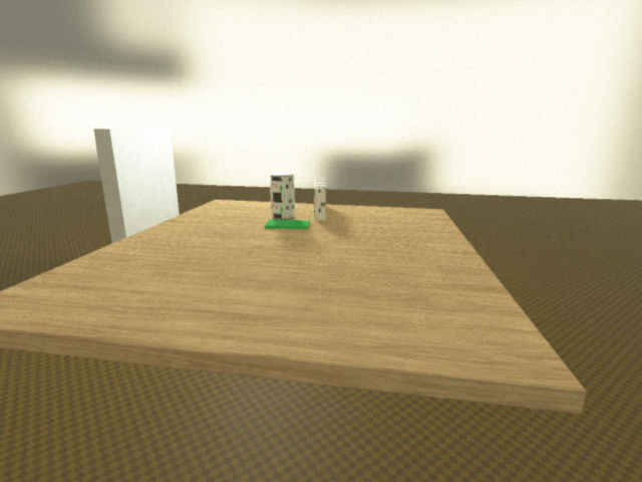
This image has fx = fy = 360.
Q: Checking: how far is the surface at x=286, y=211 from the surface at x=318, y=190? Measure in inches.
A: 4.1 inches
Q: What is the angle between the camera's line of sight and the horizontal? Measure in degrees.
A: 17 degrees
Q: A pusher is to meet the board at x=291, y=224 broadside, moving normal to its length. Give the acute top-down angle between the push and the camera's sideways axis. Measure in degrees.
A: 88 degrees
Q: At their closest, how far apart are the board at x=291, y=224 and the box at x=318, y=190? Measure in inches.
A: 1.6 inches
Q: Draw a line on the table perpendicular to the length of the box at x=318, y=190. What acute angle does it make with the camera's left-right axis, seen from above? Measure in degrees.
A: 1 degree
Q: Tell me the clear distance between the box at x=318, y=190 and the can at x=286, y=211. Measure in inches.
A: 2.1 inches
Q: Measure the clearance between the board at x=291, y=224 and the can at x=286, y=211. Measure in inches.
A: 1.1 inches
